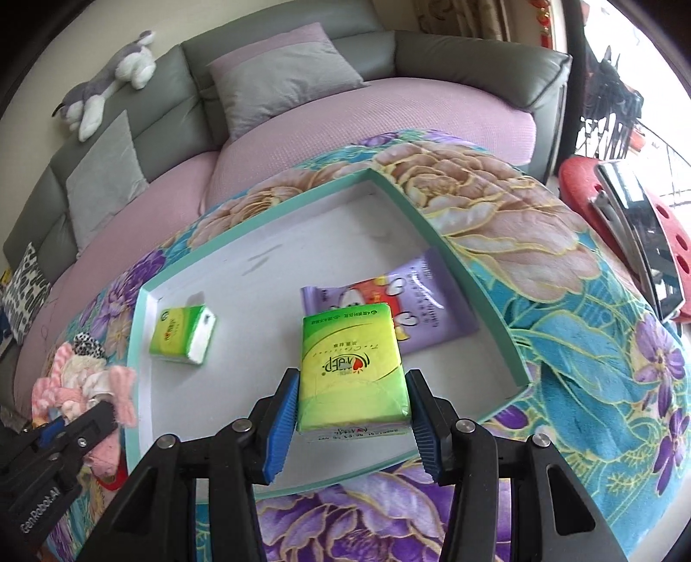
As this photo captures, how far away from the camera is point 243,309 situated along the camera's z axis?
0.218 meters

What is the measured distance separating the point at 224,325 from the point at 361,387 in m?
0.160

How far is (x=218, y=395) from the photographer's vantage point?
0.181m

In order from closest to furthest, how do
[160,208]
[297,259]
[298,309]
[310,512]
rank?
[310,512], [298,309], [297,259], [160,208]

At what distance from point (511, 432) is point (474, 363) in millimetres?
50

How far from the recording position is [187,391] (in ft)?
0.621

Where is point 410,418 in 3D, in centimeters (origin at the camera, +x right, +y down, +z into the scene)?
(2.4, 4.4, 9.6)

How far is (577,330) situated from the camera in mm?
129

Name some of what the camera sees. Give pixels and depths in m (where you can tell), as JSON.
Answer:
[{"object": "green tissue pack", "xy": [352, 367], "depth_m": 0.112}, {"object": "red stool", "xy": [580, 181]}, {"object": "purple wipes packet", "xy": [415, 315], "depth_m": 0.157}, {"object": "tray", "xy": [470, 283], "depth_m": 0.152}]

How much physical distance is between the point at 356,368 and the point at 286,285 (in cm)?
12.9

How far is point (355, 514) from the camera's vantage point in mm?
121

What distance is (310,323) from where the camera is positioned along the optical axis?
0.135 m

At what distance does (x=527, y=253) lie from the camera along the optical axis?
16.6cm

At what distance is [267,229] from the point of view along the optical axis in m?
0.252

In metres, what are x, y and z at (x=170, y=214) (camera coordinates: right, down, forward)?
(-0.373, -0.190, 0.437)

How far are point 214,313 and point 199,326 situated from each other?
0.103 ft

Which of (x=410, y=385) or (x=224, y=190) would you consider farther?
(x=224, y=190)

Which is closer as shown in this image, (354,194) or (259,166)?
(354,194)
